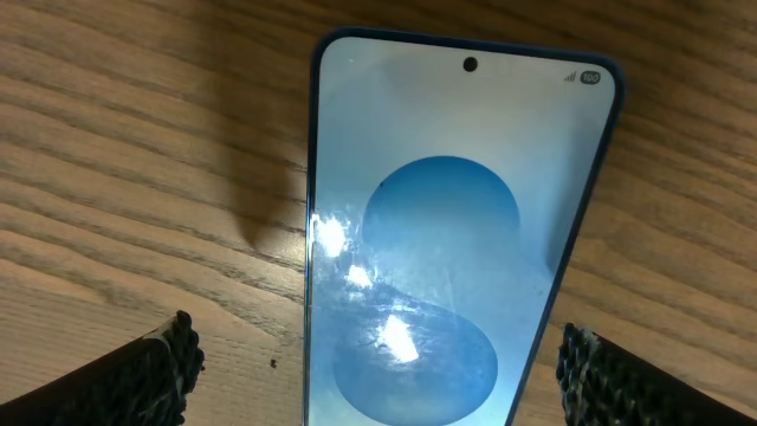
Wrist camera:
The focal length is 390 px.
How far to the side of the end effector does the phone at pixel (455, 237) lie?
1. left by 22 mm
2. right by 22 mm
2.

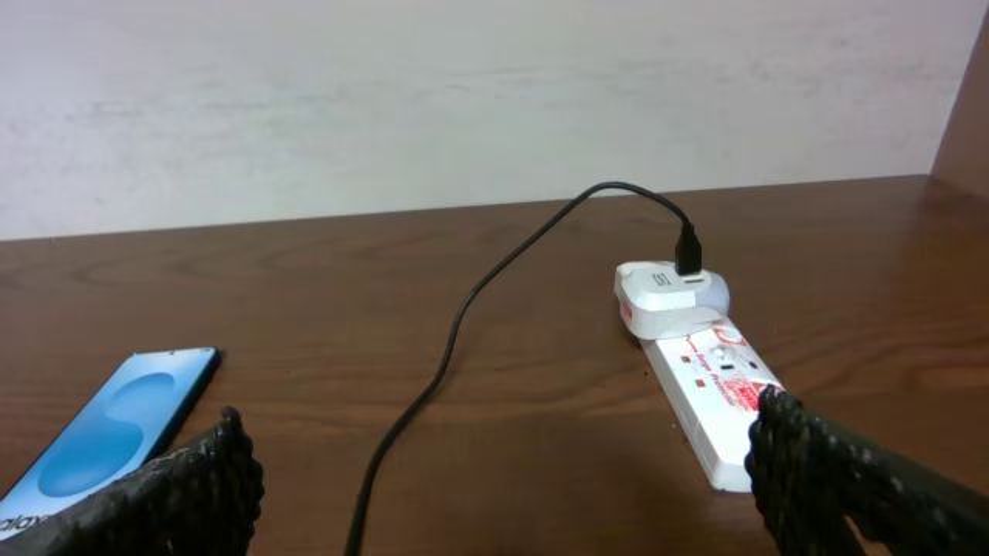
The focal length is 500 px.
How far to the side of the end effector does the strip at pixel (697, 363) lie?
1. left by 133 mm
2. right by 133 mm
2.

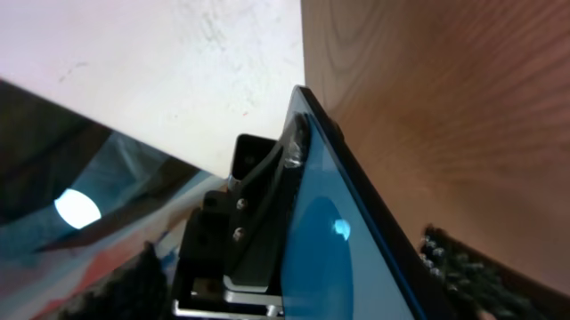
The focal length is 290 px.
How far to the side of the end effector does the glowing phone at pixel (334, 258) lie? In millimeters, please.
right by 17 mm

